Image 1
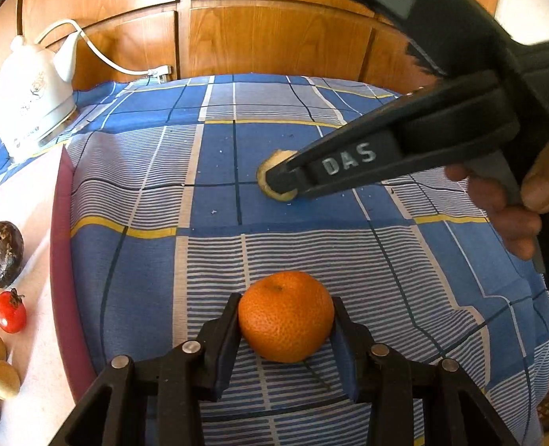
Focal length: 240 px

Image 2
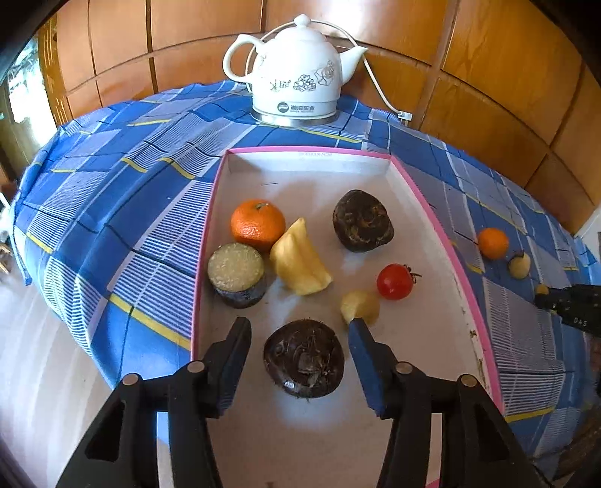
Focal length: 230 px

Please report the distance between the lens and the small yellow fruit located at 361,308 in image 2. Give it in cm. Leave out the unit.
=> 13.3
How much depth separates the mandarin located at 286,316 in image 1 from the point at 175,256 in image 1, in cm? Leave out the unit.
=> 5.0
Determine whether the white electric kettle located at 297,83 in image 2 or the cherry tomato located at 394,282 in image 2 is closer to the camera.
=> cherry tomato
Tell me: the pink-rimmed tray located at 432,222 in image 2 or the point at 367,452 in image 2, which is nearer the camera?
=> point at 367,452 in image 2
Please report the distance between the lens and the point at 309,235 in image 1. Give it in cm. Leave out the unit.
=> 15.7
